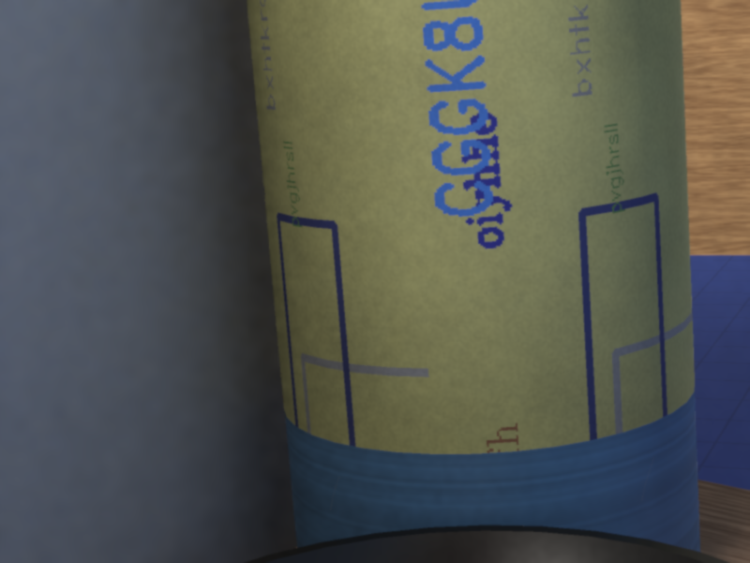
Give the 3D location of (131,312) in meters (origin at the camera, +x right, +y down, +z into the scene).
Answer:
(-0.045, 0.006, 0.292)

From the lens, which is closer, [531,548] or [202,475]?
[531,548]

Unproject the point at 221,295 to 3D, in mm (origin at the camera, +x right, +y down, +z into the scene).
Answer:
(-32, 3, 328)

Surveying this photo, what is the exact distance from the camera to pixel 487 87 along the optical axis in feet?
0.921

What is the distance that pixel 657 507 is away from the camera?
31.0 centimetres

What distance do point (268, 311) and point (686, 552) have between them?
0.117m

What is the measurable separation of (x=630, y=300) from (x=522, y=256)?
0.99 inches

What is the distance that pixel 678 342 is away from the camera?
312 millimetres

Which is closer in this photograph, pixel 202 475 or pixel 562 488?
pixel 562 488

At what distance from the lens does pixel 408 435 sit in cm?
29.8

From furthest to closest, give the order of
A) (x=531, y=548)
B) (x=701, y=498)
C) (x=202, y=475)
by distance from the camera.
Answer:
(x=701, y=498), (x=202, y=475), (x=531, y=548)

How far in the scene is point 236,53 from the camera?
1.099 feet

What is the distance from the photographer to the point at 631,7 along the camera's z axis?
0.289m

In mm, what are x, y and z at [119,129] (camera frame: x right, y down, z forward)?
(-47, -28, 288)

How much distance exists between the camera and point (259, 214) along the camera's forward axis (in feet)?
1.134

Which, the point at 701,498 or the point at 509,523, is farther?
the point at 701,498

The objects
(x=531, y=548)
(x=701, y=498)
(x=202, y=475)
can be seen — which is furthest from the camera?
(x=701, y=498)

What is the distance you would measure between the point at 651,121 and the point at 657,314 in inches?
1.48

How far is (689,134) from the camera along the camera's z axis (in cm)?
146.8

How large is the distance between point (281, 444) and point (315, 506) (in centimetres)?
4.0

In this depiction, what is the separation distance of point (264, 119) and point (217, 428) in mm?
65

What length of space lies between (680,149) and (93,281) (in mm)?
118

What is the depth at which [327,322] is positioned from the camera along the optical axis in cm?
30.3
